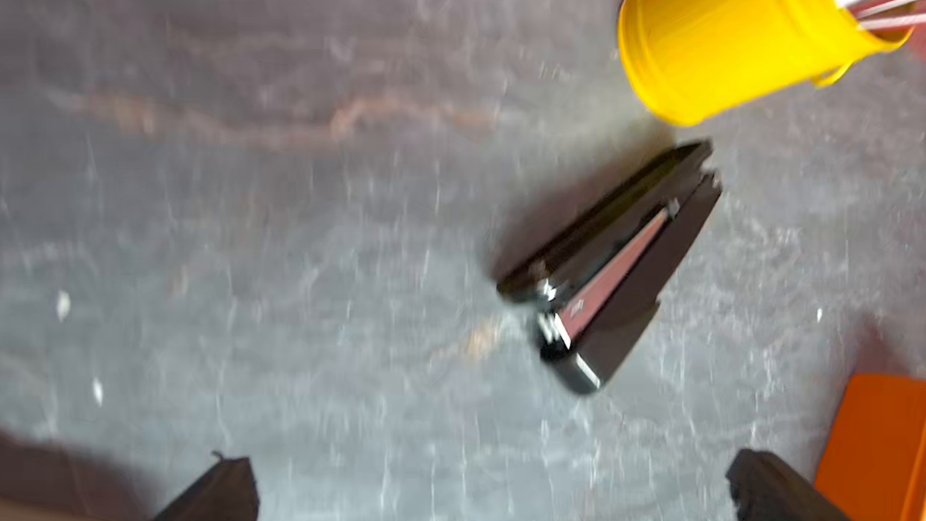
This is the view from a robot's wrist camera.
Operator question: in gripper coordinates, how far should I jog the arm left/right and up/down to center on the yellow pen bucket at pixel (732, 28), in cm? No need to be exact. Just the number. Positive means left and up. [-12, 4]
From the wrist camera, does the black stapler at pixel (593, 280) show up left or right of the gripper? right
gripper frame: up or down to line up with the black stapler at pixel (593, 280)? down
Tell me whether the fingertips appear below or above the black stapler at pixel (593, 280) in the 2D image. below
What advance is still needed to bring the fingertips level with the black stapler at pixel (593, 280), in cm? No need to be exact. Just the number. 14
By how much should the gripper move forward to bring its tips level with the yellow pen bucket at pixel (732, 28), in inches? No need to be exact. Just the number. 8
